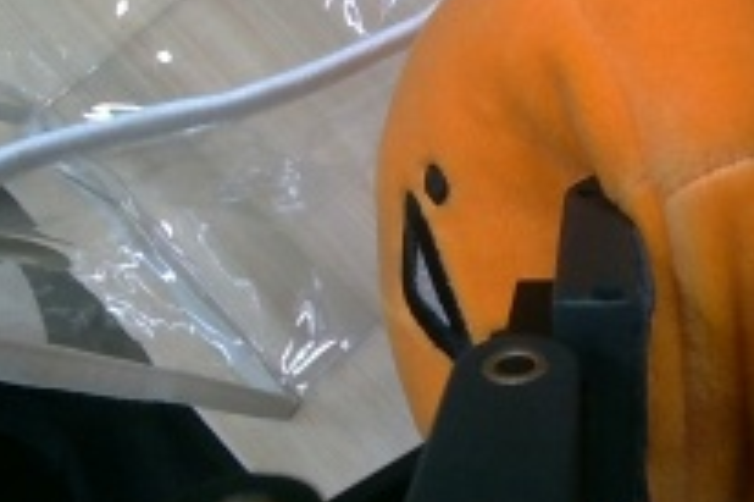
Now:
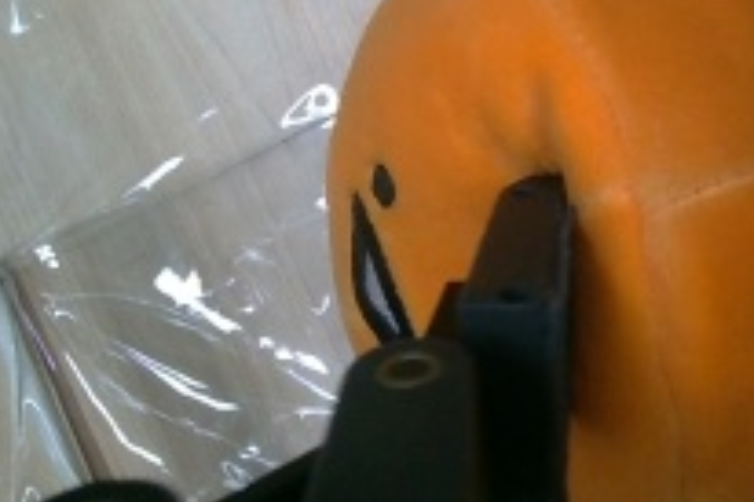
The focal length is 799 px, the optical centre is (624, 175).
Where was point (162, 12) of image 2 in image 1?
out of view
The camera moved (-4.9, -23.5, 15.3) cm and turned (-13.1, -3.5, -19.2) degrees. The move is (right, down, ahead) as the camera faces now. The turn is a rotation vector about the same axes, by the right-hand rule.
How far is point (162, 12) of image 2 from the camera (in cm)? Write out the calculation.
In image 1: out of view, so can't triangulate
Estimated depth: about 22.4 cm
